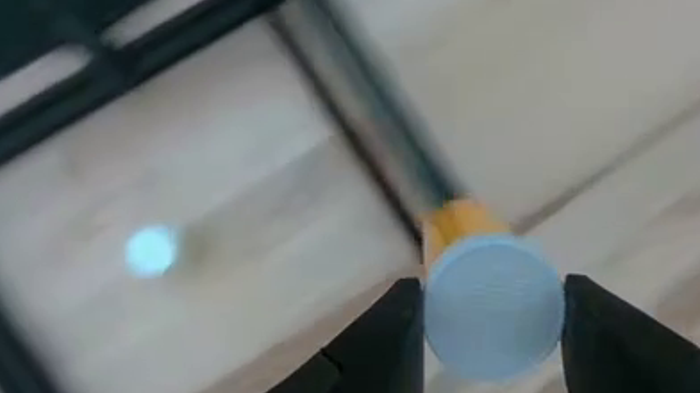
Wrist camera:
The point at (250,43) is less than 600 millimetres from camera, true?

yes

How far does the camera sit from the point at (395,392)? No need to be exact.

around 74 millimetres

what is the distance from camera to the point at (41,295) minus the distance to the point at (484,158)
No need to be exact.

around 143 millimetres

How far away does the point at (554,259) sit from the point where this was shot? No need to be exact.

around 391 millimetres

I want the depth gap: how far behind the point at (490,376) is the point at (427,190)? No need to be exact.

around 124 millimetres

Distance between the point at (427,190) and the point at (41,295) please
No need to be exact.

around 285 millimetres

